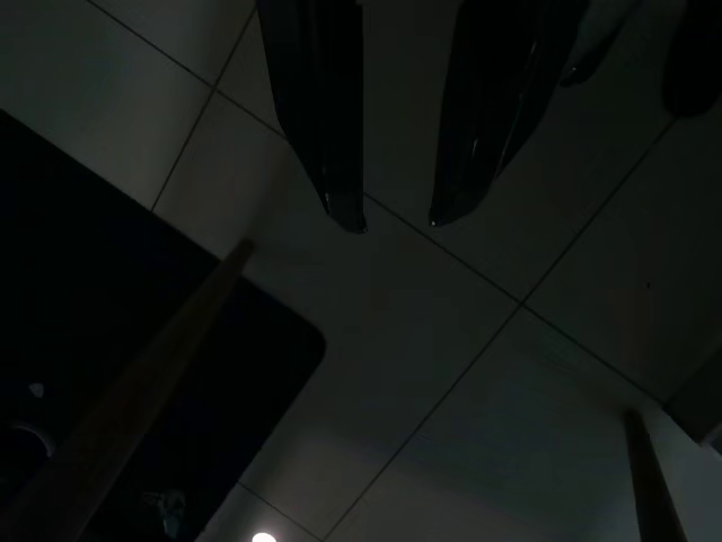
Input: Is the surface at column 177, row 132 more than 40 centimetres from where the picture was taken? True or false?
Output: true
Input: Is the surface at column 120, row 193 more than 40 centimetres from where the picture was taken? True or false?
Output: true
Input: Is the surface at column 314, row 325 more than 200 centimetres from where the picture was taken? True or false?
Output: false
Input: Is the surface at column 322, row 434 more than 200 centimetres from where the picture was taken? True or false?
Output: false
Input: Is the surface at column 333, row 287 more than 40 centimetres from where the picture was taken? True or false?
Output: true
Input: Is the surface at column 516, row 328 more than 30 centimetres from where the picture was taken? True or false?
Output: true
